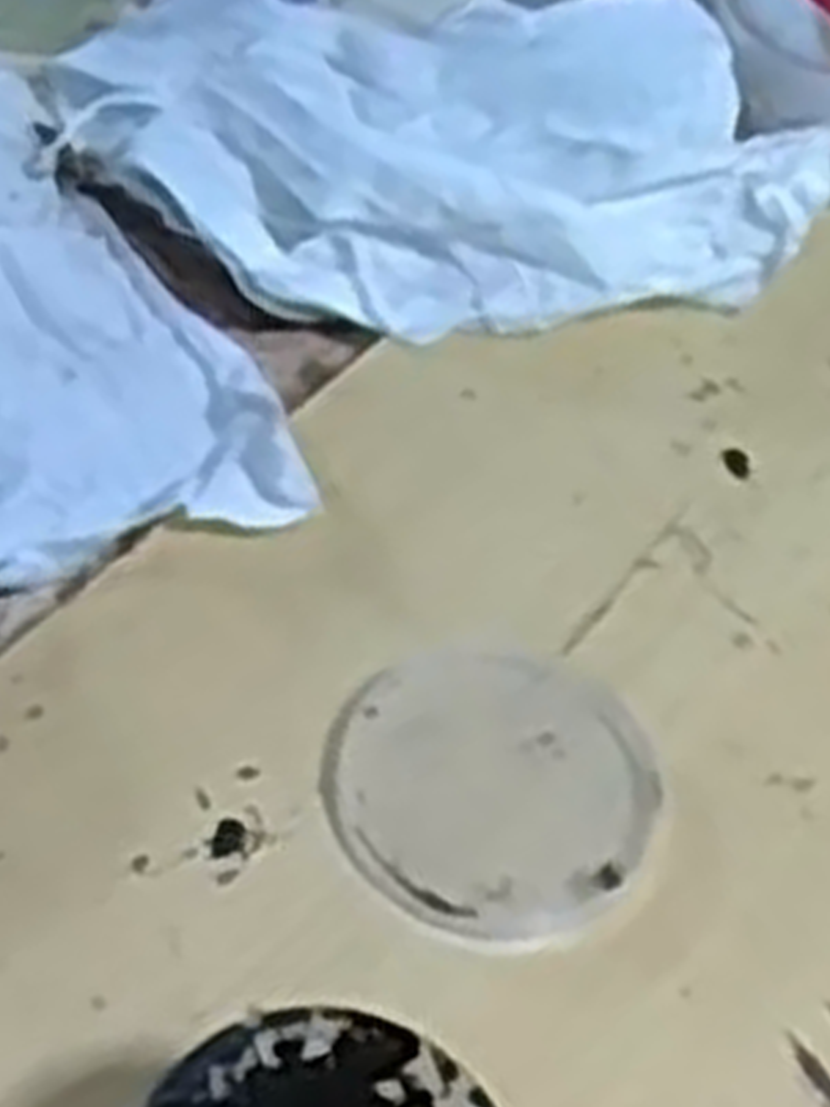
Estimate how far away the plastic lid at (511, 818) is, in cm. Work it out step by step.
Endpoints: (321, 799), (663, 799)
True size ≈ 9.0 cm
Apparent size = 663 − 321 = 342 px
Focal length ≈ 2130 px
Depth = focal length × true size ÷ apparent size = 2130 × 9.0 ÷ 342 = 56.1 cm
